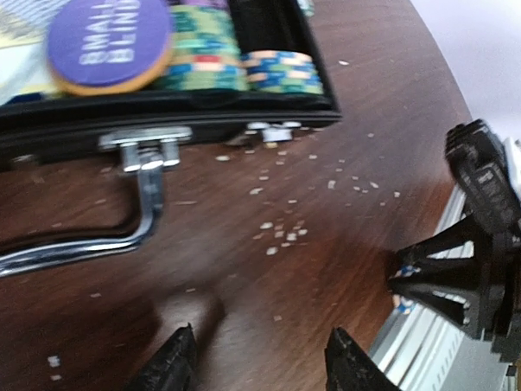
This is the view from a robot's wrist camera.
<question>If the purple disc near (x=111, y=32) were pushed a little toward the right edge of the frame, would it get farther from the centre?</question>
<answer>no</answer>
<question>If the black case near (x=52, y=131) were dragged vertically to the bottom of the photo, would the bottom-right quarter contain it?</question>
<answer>no</answer>
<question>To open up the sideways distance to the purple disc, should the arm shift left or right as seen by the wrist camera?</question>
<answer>right</answer>
